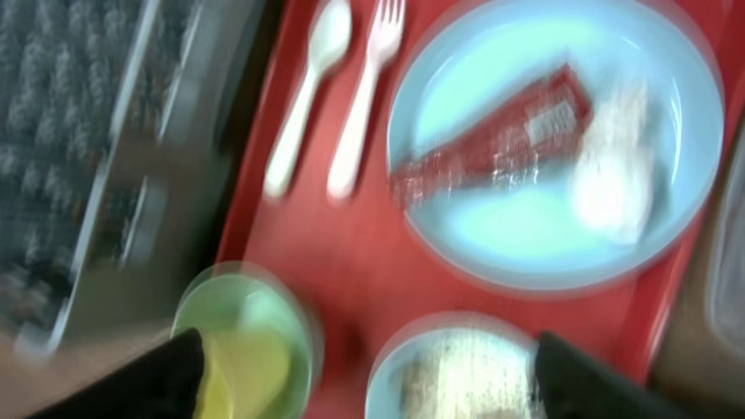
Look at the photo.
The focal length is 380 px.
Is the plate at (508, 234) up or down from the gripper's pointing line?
down
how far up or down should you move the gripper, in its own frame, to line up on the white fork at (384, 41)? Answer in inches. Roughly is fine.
3 inches up
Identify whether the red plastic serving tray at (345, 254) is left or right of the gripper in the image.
left
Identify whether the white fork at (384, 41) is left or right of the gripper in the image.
right
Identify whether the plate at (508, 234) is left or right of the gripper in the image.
right
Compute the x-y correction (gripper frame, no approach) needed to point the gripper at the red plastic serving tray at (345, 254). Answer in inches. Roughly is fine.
1 inch left, 3 inches down
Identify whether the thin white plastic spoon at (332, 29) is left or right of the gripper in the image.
left
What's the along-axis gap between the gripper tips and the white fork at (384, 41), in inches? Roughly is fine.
about 9 inches
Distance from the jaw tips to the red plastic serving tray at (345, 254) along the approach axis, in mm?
about 173 millimetres
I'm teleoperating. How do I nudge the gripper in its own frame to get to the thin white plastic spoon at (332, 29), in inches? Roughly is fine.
1 inch left, 3 inches up, 10 inches forward
